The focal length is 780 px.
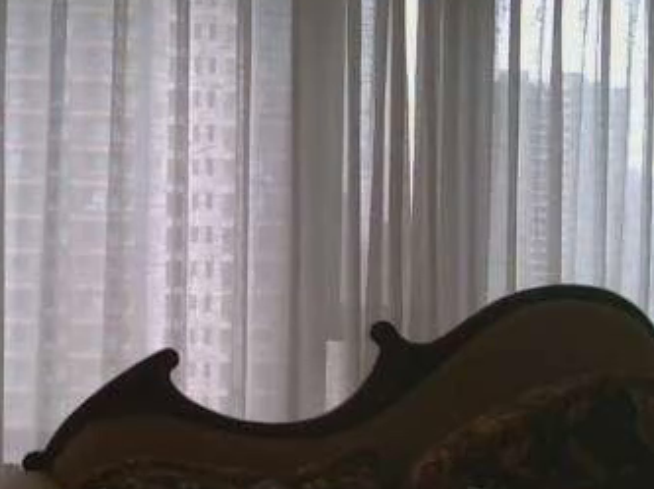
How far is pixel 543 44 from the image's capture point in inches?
109.99

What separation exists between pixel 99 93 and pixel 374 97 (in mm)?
888

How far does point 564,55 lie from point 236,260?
4.364ft

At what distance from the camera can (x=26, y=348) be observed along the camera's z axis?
2315 millimetres

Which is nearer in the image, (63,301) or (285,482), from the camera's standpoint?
(285,482)

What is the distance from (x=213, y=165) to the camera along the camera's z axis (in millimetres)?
2492

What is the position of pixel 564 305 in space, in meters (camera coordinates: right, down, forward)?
(0.608, 0.162, 2.064)

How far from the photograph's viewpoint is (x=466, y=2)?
2.750 m

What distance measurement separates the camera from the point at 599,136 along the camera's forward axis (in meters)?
2.812

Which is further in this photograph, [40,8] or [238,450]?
[40,8]

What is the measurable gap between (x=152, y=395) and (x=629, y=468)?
110.8cm

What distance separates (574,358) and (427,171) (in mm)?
899

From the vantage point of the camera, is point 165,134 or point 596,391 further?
point 165,134

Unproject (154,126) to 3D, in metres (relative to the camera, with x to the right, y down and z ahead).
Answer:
(-0.550, -0.370, 2.460)

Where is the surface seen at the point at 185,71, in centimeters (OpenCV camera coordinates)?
(-45.4, -54.5, 249.6)

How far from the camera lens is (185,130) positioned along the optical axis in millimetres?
2481

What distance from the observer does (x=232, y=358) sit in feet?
8.064

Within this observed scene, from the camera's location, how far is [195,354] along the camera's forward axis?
7.979 feet

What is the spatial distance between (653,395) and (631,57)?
1456 millimetres

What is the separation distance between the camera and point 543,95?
9.127ft

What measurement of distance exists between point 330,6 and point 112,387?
4.801ft
